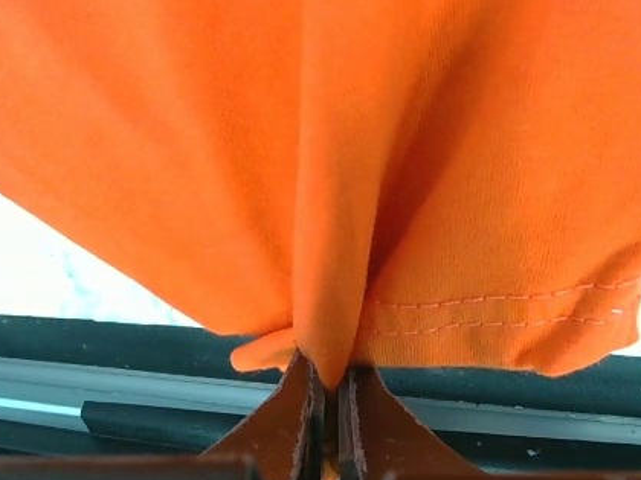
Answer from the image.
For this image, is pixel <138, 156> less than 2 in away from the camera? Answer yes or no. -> no
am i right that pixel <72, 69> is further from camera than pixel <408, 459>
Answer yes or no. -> yes
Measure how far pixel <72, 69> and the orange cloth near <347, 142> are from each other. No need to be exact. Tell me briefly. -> approx 2 in
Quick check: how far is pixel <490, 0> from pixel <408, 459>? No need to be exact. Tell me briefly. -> Roughly 3 in in a straight line.
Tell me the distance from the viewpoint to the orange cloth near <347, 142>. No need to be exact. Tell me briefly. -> Maybe 4 in.
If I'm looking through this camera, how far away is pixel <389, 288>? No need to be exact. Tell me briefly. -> 5 in, roughly.
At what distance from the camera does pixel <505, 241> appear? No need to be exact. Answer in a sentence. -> Pixel <505, 241> sits about 4 in away.
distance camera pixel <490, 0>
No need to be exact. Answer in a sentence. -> That's 4 in.
